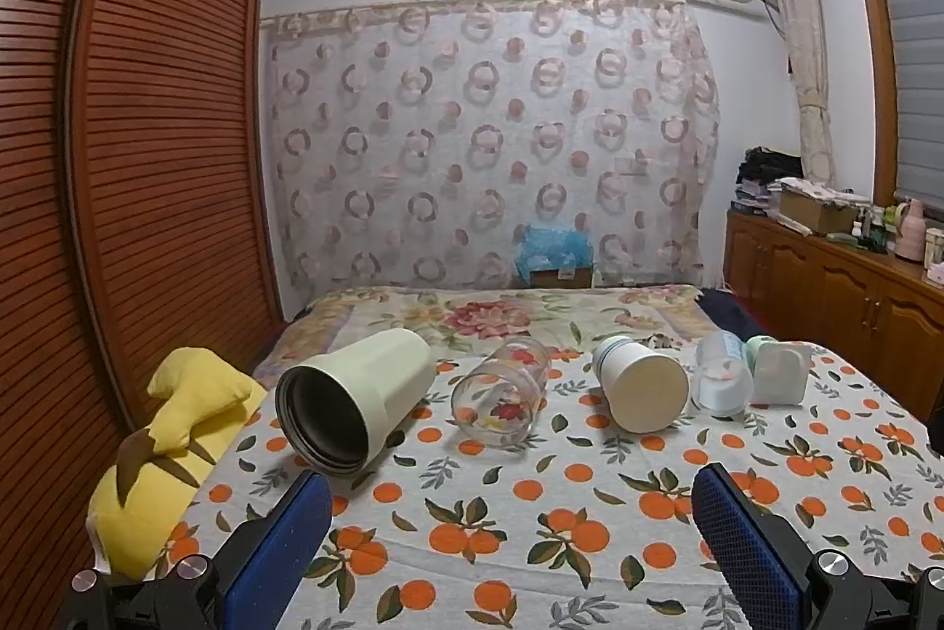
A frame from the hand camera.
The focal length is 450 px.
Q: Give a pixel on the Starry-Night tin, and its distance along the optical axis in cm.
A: I don't see the Starry-Night tin anywhere in the frame.
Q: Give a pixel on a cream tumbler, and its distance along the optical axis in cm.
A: (358, 399), 28.9 cm
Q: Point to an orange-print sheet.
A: (514, 577)
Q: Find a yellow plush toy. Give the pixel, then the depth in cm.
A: (165, 454), 42.7 cm
